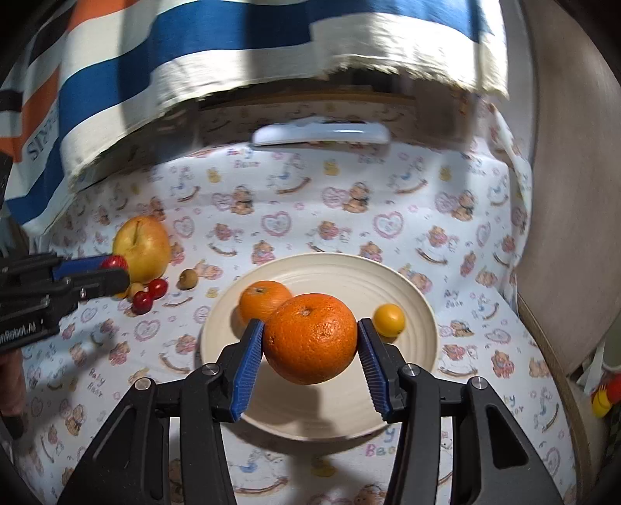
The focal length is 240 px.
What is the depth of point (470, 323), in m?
0.232
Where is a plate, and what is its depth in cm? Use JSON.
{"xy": [349, 276], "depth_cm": 25.1}
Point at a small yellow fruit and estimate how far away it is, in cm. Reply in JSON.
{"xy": [389, 319], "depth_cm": 18.3}
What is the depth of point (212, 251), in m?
0.298
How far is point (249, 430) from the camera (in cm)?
13.3
